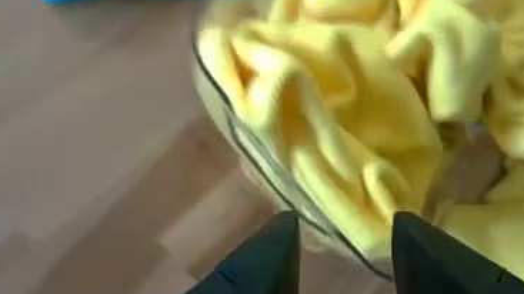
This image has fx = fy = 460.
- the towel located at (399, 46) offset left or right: right by 0.033 m
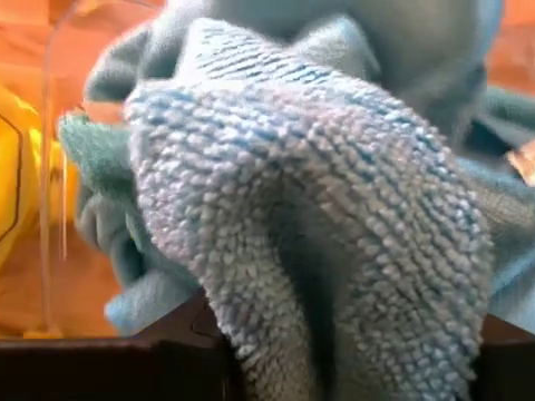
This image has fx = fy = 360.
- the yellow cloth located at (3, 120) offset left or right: left by 0.157 m
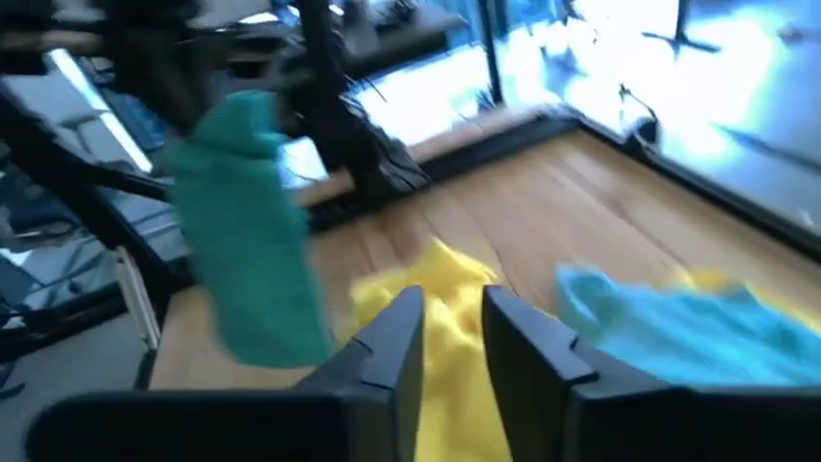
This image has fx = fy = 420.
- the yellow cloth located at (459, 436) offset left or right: right by 0.016 m
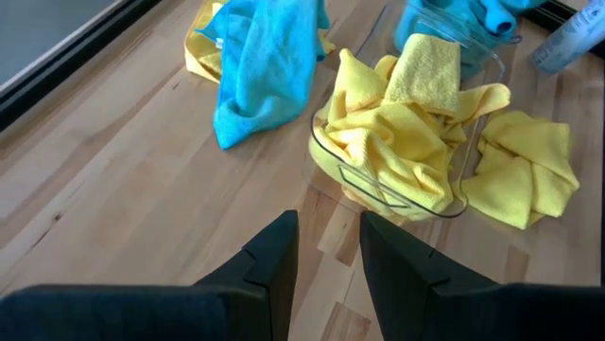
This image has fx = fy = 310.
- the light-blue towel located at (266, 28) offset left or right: left by 0.062 m
